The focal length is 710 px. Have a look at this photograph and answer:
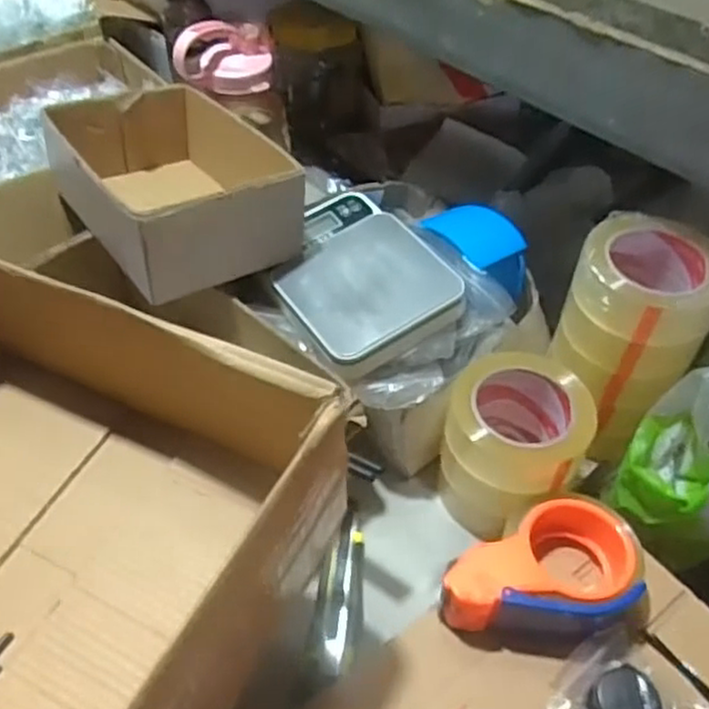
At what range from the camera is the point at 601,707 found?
45.2cm

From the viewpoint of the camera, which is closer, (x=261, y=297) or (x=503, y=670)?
(x=503, y=670)

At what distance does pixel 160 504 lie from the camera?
18.87 inches

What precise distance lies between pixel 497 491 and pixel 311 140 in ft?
2.077

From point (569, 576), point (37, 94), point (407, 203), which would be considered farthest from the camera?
point (37, 94)

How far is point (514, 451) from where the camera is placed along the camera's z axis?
0.550 meters

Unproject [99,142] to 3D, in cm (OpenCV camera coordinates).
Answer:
(-26.8, -22.3, 74.4)

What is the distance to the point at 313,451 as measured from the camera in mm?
370

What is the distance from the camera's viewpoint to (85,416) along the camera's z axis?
0.528 meters

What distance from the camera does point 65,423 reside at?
523 millimetres

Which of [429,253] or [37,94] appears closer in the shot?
[429,253]

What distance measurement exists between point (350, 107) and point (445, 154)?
167 mm

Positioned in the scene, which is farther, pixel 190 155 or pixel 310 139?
pixel 310 139

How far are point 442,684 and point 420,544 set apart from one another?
0.451 ft

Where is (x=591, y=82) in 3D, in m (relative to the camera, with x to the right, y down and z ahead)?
(0.192, -0.220, 0.570)

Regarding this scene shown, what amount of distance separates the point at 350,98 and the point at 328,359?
0.566 metres

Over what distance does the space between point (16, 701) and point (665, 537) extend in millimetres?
604

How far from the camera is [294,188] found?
0.650 meters

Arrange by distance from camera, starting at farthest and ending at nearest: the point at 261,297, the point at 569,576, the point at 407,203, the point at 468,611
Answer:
the point at 407,203
the point at 261,297
the point at 569,576
the point at 468,611

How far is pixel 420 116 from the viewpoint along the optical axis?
1021 millimetres

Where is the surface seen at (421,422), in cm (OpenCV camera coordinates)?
(5.7, 5.7, 59.8)

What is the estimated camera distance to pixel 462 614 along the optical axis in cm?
49.3

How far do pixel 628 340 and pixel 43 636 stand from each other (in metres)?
0.463
